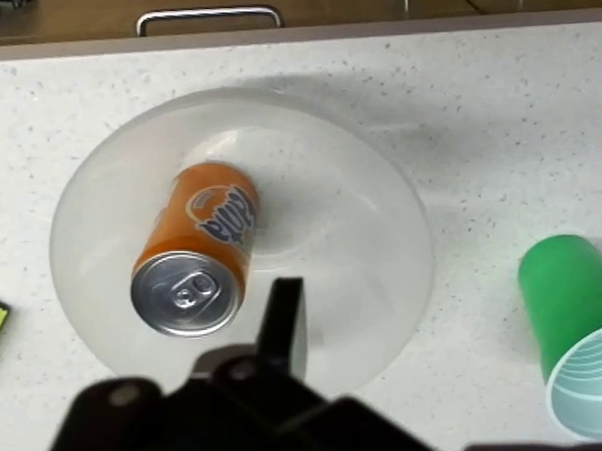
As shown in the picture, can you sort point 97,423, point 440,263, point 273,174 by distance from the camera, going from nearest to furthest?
point 97,423
point 273,174
point 440,263

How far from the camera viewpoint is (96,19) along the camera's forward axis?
625 millimetres

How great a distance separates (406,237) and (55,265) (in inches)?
7.42

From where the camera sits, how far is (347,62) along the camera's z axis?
39.0 cm

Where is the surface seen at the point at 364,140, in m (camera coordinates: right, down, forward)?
(0.039, -0.052, 0.408)

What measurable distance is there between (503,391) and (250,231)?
10.34 inches

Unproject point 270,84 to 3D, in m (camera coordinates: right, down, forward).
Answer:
(-0.017, -0.082, 0.396)

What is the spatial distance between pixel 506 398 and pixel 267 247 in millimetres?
233

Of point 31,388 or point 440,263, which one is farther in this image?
point 31,388

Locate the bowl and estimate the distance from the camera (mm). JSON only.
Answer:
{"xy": [354, 269], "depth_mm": 456}

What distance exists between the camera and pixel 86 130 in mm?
411

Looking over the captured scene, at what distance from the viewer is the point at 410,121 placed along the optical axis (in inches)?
16.04

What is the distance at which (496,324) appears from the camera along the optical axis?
19.11 inches

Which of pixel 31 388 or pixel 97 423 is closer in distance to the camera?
pixel 97 423

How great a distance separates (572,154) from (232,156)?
0.21m

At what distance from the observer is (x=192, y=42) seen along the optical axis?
390mm

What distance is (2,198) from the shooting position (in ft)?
1.42

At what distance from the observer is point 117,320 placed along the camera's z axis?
1.316 feet

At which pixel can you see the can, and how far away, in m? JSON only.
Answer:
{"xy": [207, 242], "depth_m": 0.339}
